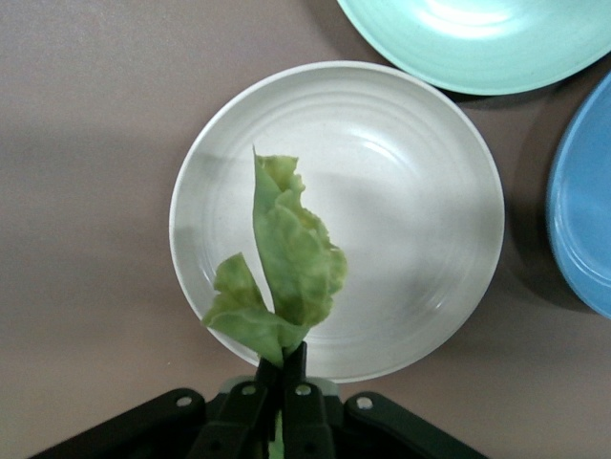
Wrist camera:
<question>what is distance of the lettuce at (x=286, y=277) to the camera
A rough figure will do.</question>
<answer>Roughly 6 inches.</answer>
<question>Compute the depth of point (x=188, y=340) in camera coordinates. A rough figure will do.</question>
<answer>About 10 inches from the camera.</answer>
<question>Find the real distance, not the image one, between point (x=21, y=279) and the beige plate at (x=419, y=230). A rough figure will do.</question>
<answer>Estimated: 10 inches.</answer>
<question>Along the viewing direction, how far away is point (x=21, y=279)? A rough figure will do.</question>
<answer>I'd estimate 10 inches.</answer>
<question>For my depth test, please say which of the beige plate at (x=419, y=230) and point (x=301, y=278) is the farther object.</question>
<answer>My answer is the beige plate at (x=419, y=230).</answer>
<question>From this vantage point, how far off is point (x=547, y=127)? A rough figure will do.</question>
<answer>Maybe 9 inches.</answer>
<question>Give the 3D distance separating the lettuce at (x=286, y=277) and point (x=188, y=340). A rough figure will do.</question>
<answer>Just about 6 inches.</answer>
